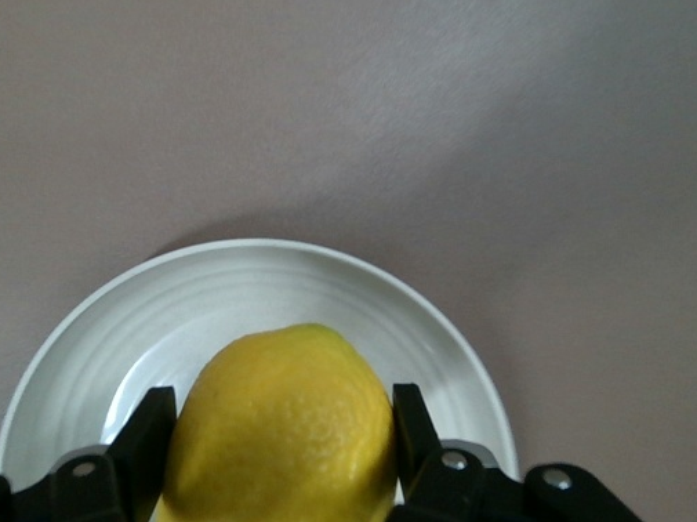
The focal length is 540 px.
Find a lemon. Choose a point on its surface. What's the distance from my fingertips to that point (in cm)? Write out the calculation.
Where the fingertips would meet: at (284, 403), depth ≈ 16.4 cm
Lemon: at (283, 452), depth ≈ 11.5 cm
Ahead = object depth − fingertip depth = 11.5 − 16.4 = -4.9 cm
Right of the fingertips ≈ 0.3 cm
Down from the fingertips ≈ -0.7 cm
Total distance = √(ahead² + right² + down²) = √((-4.9)² + 0.3² + (-0.7)²) = 5.0 cm
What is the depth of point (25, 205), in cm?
22.1
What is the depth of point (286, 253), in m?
0.20
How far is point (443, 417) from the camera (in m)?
0.21
